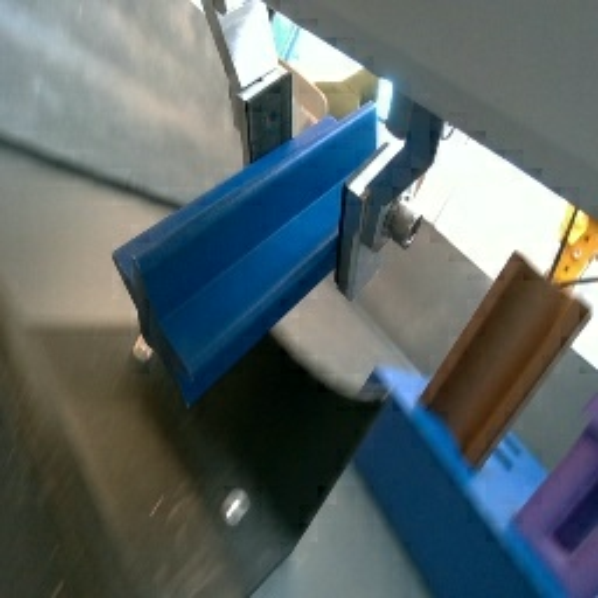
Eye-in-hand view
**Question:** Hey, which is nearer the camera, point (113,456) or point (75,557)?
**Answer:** point (75,557)

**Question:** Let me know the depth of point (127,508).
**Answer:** 5.0 inches

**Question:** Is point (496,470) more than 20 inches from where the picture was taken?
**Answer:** no

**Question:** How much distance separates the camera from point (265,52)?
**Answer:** 5.0 inches

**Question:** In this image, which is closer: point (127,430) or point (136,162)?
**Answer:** point (127,430)

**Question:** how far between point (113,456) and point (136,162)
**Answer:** 10.1 inches

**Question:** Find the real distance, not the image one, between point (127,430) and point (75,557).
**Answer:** 1.7 inches

